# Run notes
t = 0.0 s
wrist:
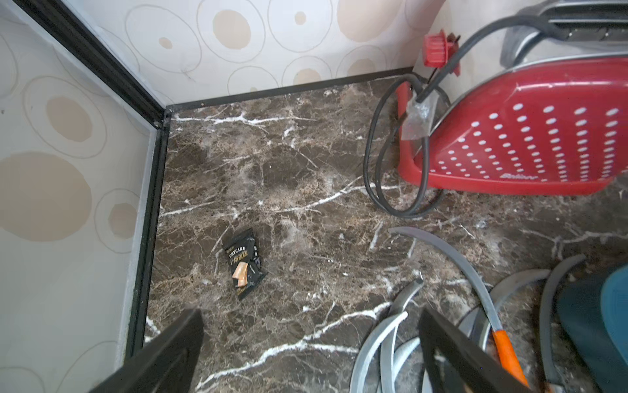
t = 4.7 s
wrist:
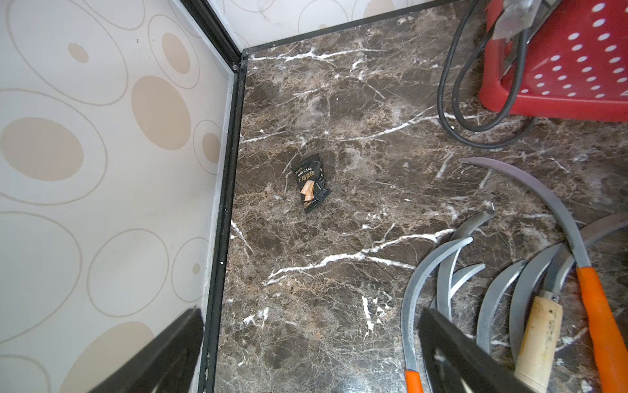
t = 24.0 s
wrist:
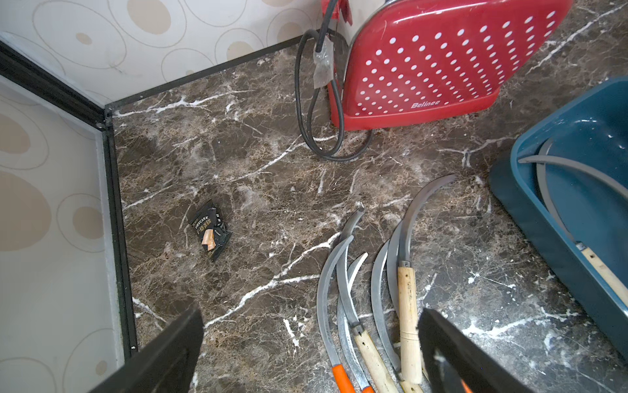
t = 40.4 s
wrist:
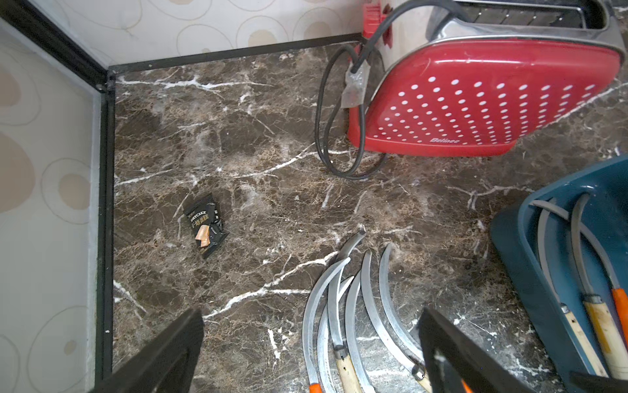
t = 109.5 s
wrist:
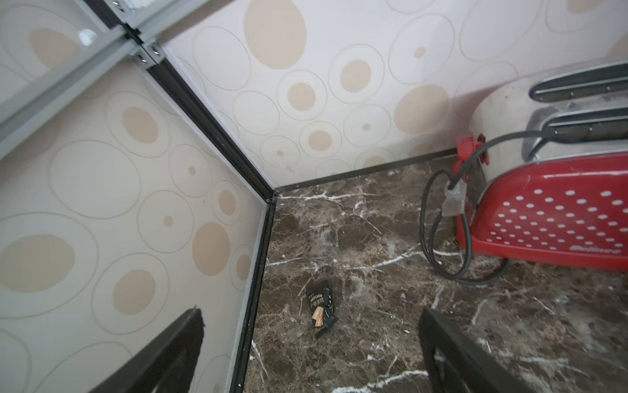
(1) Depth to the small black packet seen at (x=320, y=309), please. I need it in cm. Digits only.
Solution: 39.6
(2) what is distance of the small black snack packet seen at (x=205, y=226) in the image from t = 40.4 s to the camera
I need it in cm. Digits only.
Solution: 33.0
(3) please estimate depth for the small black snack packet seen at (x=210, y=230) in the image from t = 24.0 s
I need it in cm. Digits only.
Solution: 34.3
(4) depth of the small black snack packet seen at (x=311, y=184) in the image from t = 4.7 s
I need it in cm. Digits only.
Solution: 33.9
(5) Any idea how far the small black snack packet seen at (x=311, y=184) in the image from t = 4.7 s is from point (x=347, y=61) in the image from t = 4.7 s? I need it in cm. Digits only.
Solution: 23.3
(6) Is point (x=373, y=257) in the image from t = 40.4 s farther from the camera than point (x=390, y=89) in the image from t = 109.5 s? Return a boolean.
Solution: False
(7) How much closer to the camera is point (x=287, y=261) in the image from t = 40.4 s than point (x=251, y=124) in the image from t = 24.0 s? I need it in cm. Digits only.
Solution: 6.6
